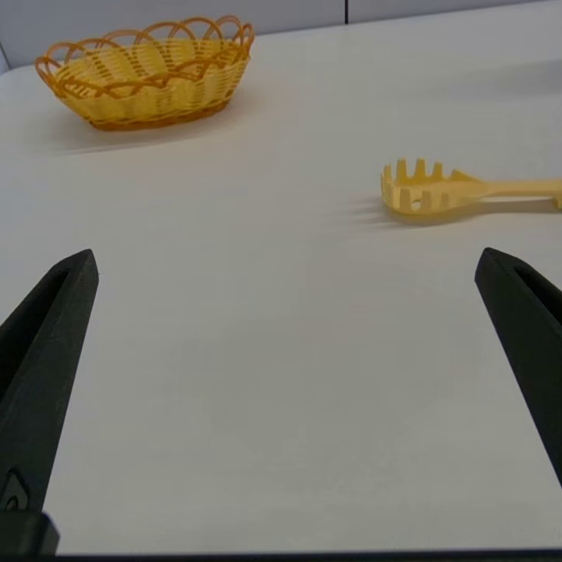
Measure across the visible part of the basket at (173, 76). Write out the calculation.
Physical size ≈ 15.8 cm
Edges: (55, 94), (249, 57)
Size in pixels = √((249 − 55)² + (94 − 57)²) = 197 px
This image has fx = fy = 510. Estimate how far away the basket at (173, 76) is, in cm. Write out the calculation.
Distance = focal length × physical size / size in pixels = 510 × 15.8 / 197 = 40.9 cm
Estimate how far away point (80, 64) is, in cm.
44.7
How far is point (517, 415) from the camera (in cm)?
18.9
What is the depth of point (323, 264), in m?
0.267
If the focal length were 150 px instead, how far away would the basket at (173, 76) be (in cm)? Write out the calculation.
Distance = focal length × physical size / size in pixels = 150 × 15.8 / 197 = 12.0 cm
